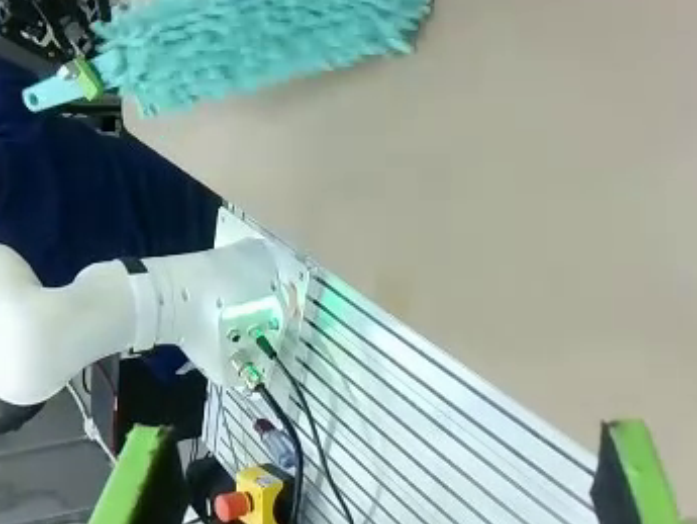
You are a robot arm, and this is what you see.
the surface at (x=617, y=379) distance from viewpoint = 383 millimeters
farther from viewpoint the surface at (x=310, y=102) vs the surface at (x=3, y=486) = the surface at (x=3, y=486)
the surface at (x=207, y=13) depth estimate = 514 millimeters
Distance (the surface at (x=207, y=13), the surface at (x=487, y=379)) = 327 millimeters
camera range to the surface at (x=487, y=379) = 458 millimeters
